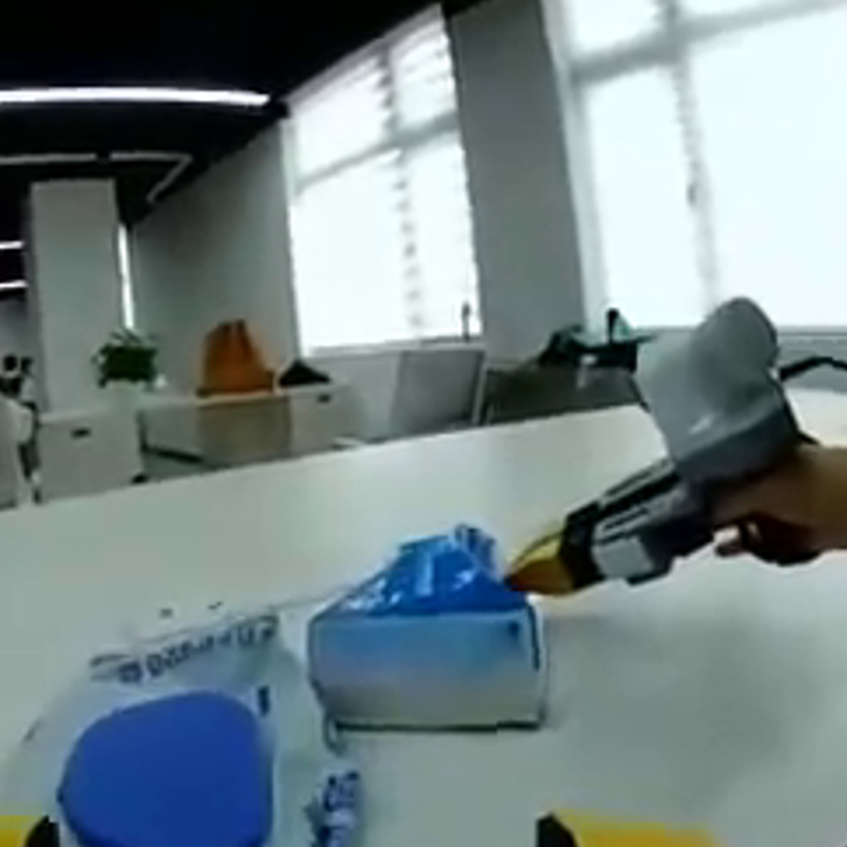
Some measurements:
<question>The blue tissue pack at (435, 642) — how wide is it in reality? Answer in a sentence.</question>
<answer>The blue tissue pack at (435, 642) is approximately 101 millimeters in width.</answer>
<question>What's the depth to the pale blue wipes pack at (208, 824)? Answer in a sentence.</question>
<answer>The pale blue wipes pack at (208, 824) lies at roughly 228 millimeters from the camera.</answer>
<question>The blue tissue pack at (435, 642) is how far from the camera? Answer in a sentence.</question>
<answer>The depth of the blue tissue pack at (435, 642) is 312 millimeters.</answer>
